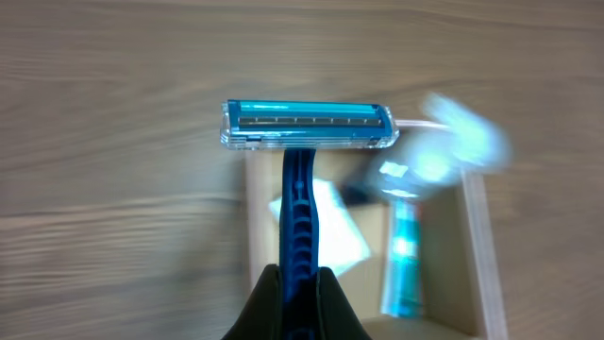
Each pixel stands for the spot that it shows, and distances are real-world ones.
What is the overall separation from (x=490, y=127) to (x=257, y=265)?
0.351m

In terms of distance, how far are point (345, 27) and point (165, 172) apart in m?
0.272

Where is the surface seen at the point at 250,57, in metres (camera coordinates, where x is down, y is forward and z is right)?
(-0.127, 0.340, -0.059)

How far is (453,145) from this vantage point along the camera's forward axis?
0.616ft

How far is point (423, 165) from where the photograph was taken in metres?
0.221

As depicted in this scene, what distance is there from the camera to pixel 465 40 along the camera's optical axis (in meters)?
0.428

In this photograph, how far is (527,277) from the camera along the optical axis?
382 millimetres

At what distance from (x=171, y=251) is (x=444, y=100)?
1.206 ft

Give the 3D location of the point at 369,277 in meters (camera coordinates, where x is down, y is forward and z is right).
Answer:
(0.114, 0.328, 0.071)

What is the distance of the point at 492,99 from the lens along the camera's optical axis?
16.56 inches

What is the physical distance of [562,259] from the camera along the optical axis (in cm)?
40.2

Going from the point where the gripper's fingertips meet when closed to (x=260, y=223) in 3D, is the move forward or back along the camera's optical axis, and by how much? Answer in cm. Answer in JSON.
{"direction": "forward", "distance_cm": 21.4}

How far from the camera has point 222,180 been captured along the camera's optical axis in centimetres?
30.8

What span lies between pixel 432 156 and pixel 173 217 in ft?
0.767

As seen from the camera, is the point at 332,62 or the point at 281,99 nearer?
the point at 281,99

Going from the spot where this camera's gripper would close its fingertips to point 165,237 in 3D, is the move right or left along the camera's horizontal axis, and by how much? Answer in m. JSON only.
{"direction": "left", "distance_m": 0.128}

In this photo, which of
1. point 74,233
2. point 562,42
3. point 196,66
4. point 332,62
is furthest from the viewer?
point 562,42

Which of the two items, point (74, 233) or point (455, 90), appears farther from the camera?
point (455, 90)

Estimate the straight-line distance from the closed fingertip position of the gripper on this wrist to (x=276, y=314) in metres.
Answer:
0.030

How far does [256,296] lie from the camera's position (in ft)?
0.238

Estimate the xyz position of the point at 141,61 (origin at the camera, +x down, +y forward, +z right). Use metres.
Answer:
(-0.111, 0.309, -0.165)

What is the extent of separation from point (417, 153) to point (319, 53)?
0.201 meters

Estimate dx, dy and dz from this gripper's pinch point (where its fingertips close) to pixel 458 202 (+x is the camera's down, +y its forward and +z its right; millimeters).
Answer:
(-6, 173, 137)

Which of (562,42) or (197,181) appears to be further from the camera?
(562,42)

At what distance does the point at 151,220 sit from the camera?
285 mm

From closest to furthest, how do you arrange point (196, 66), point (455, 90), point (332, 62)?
point (196, 66)
point (332, 62)
point (455, 90)

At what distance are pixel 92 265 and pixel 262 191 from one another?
0.537 feet
